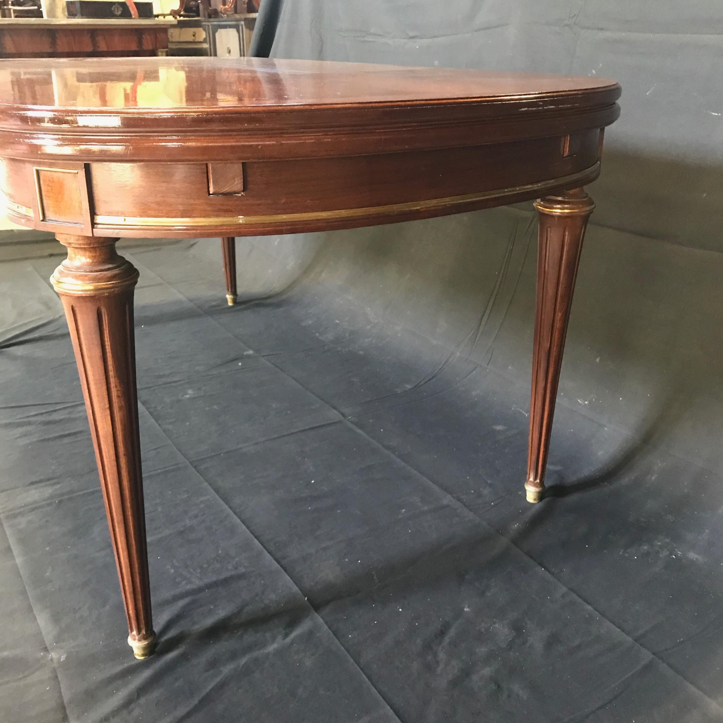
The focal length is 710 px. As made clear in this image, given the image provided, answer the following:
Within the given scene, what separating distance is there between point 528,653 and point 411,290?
1126 mm

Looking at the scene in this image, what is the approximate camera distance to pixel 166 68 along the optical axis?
46.2 inches

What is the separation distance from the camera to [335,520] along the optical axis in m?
1.17

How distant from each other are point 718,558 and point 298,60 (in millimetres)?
1316

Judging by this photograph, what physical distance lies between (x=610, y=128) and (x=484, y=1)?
460 mm

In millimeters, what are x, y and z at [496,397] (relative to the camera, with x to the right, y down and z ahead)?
(295, 79, 1547)

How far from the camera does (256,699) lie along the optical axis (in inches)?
33.2

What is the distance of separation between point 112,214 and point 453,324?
117 centimetres

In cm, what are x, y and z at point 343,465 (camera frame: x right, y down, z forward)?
(-3, 19, 132)

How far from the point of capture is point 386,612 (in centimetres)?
98

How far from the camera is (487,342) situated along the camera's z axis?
5.39ft

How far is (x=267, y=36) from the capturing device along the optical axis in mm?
2396

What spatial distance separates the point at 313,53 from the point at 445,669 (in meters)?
1.91

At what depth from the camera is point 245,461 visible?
1.33m

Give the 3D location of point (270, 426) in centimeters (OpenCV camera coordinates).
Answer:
(-19, 13, 145)

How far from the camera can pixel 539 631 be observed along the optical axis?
95 cm

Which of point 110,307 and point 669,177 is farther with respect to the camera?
point 669,177

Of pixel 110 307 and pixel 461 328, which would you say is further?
pixel 461 328

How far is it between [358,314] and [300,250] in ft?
1.49

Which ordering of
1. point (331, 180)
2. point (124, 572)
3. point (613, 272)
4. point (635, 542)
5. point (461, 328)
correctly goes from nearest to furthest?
1. point (331, 180)
2. point (124, 572)
3. point (635, 542)
4. point (613, 272)
5. point (461, 328)

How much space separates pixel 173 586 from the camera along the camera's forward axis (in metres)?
1.02

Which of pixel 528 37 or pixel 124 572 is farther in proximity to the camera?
pixel 528 37

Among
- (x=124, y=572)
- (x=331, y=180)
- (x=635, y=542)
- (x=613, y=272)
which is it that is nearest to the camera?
(x=331, y=180)
